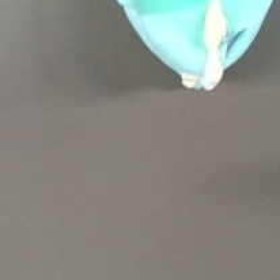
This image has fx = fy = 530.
Could you tell me how far apart pixel (184, 207) and pixel (169, 39) really are? Reply in plain English. -> Going straight from pixel (184, 207) to pixel (169, 39) covers 0.252 metres.
How far away from the viewer does pixel (76, 94) sit? Reply in plain English. -> Pixel (76, 94) lies at roughly 0.551 metres from the camera.
Based on this photo, what's the distance between pixel (240, 154) and pixel (169, 158)? Reply in plain English. -> The distance separating pixel (240, 154) and pixel (169, 158) is roughly 0.075 metres.
